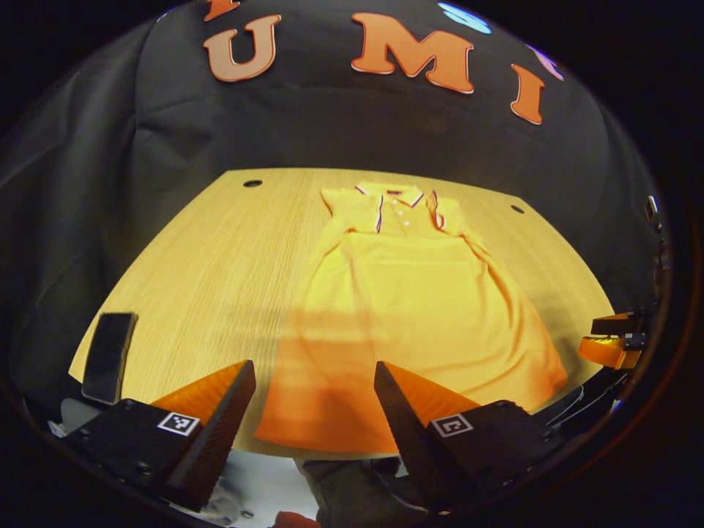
How far does the point at (x=174, y=301) lie from the point of view of this shot in m? Answer in JSON. -> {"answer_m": 0.235}
Is the point at (x=124, y=319) nearer the camera than the point at (x=347, y=184), or is it the reverse? Answer in JSON. -> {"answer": "point at (x=124, y=319)"}
From the camera, how far is the point at (x=448, y=290) in m? Answer in JSON. -> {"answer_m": 0.294}
I want to know how far the point at (x=124, y=319) is from the point at (x=148, y=149). Use m. Answer in JSON. -> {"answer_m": 0.739}
Which is closest to the camera between the point at (x=262, y=325) and the point at (x=148, y=149)? Answer in JSON. -> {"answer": "point at (x=262, y=325)"}
